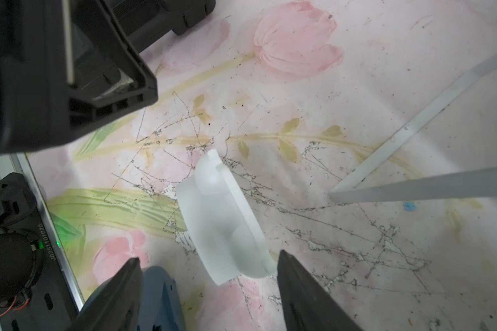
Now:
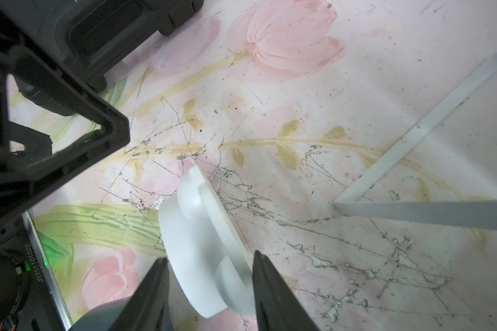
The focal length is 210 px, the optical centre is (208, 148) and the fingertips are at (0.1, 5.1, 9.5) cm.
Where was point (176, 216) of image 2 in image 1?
[193, 193]
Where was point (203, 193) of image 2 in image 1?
[221, 171]
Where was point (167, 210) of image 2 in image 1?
[183, 189]
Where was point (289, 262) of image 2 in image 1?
[288, 245]
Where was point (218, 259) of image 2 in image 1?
[232, 228]
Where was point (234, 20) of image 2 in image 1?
[242, 24]
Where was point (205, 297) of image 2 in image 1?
[217, 263]
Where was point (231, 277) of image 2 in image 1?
[246, 242]
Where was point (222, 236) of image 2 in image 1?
[241, 206]
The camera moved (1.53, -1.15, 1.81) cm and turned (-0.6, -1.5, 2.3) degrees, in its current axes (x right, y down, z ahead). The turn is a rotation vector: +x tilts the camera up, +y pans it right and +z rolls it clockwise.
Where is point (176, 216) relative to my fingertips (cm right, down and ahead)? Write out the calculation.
Match in image 1: (193, 193)
Lens distortion: small
Without the rotation = (193, 193) rotated by (0.6, 1.5, -2.3) degrees = (200, 191)
Parallax in y = 191 - 216 = -25 px
Pixels from centre = 191 - 148 = 43 px
Depth = (focal length × move down - pixels from centre × move ahead) / parallax = (210 × (-1.15) - 43 × 1.81) / (-25) = (-241.5 - 77.83) / (-25) = -319.33 / (-25) = 12.8 cm
Right of the camera ≈ -1.9 cm
Down from the camera ≈ 3.9 cm
From the fingertips = (right, down, depth) - fingertips = (-1.9, 3.9, 12.8) - (0.1, 5.1, 9.5) = (-2.0, -1.2, 3.3) cm
Between the fingers? no
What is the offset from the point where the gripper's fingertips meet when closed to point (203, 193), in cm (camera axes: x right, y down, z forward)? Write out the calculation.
Match in image 1: (221, 171)
Lens distortion: small
Without the rotation = (221, 171) rotated by (0.6, 1.5, -2.3) degrees = (227, 168)
Parallax in y = 168 - 193 = -25 px
Pixels from centre = 168 - 148 = 20 px
Depth = (focal length × move down - pixels from centre × move ahead) / parallax = (210 × (-1.15) - 20 × 1.81) / (-25) = (-241.5 - 36.2) / (-25) = -277.7 / (-25) = 11.1 cm
Right of the camera ≈ -0.3 cm
Down from the camera ≈ 2.2 cm
From the fingertips = (right, down, depth) - fingertips = (-0.3, 2.2, 11.1) - (0.1, 5.1, 9.5) = (-0.4, -2.9, 1.6) cm
Between the fingers? no
